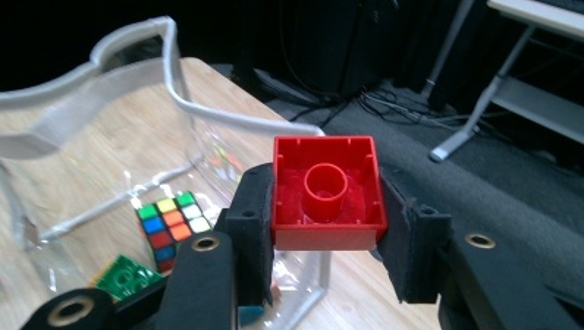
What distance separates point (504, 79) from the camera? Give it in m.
1.554 metres

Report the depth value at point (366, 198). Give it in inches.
3.9 inches

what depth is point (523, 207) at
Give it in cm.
143.0 centimetres

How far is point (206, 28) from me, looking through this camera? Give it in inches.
59.4 inches

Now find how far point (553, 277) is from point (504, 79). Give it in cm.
93.1 centimetres

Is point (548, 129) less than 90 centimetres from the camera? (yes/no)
No

